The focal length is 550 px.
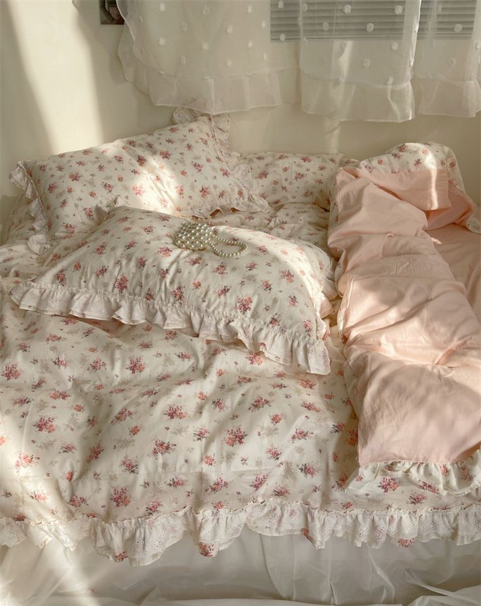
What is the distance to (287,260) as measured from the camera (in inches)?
47.9

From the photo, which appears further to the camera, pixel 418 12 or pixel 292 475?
pixel 418 12

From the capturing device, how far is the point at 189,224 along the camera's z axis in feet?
4.25

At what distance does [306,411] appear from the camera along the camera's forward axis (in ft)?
3.32

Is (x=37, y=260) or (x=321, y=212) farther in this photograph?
(x=321, y=212)

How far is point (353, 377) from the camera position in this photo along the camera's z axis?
1073mm

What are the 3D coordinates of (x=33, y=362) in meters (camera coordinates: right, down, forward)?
(-0.43, 0.12, 1.12)

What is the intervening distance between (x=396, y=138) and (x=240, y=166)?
1.85 feet

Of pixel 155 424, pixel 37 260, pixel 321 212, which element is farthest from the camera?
pixel 321 212

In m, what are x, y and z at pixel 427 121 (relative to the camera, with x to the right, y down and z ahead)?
(0.64, -0.63, 1.89)

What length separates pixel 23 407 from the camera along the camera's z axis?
1.03 m

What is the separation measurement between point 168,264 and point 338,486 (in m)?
0.57

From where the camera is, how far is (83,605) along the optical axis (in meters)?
1.14

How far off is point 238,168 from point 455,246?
2.50 ft

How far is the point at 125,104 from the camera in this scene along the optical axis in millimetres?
1943

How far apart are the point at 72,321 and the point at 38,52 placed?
1063mm

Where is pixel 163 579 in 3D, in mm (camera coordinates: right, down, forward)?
(-161, 581, 1147)

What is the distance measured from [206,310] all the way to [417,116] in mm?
1210

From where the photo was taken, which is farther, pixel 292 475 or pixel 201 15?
pixel 201 15

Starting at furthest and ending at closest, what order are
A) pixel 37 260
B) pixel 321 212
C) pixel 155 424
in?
pixel 321 212 > pixel 37 260 > pixel 155 424

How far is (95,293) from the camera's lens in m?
1.21

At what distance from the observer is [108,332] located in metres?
1.25

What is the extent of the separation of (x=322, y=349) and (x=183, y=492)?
38 cm
